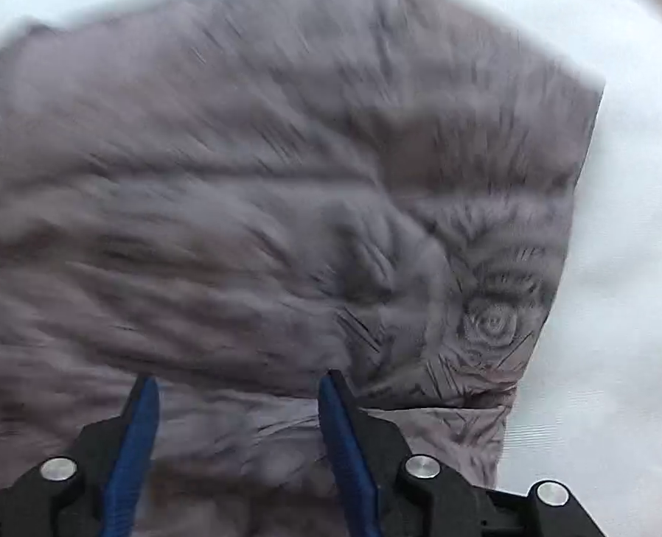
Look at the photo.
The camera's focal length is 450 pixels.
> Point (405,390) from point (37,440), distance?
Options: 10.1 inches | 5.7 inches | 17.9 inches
5.7 inches
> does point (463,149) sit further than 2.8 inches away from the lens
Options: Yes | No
Yes
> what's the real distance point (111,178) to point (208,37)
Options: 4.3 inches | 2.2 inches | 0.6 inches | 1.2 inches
4.3 inches
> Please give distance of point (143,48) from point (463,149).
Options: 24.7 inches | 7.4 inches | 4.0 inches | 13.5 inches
7.4 inches
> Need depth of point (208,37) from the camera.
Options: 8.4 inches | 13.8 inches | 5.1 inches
8.4 inches
